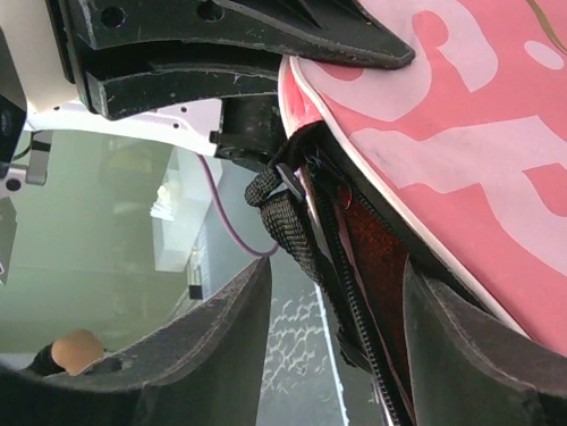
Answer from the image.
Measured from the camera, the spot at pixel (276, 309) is 67.7 centimetres away.
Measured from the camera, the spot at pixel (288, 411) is 61.0 centimetres away.
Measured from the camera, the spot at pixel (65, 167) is 140.6 centimetres away.
